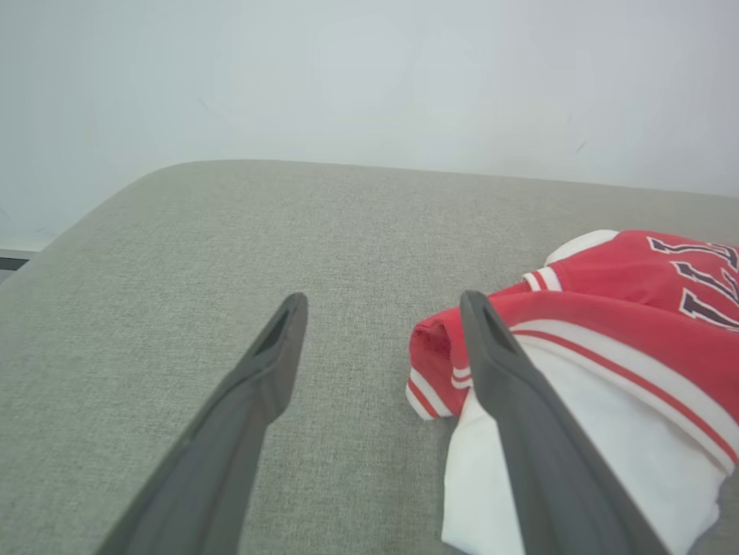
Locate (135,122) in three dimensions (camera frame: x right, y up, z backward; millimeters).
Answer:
(-368, 245, -597)

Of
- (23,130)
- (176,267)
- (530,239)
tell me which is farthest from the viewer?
(23,130)

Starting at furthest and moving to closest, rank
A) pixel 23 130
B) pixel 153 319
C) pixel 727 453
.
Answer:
pixel 23 130 → pixel 153 319 → pixel 727 453

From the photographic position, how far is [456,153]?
23.40 inches

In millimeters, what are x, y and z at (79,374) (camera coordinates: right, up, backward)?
(-158, -53, -201)

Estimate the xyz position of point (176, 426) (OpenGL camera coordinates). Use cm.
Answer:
(-9.3, -7.2, -17.8)

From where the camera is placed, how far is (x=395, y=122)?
57.5 cm

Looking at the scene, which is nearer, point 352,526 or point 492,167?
point 352,526

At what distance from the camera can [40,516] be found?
0.148 m

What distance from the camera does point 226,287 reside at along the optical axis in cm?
25.1

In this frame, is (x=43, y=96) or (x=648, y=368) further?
(x=43, y=96)

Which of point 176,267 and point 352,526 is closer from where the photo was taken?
point 352,526

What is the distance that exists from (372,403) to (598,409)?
0.102m

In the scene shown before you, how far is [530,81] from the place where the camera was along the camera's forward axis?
0.531m

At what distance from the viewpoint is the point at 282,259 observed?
0.896 ft

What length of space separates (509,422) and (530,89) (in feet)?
1.925

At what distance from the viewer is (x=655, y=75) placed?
0.513 metres

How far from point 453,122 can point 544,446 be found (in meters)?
0.578

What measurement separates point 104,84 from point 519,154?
64.5 centimetres

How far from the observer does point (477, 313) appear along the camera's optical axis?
96 millimetres

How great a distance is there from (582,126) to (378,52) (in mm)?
323

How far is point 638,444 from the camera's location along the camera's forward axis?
0.145 m
